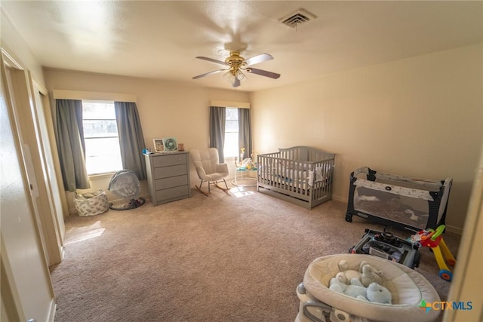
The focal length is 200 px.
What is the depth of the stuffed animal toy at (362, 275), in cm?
146.1
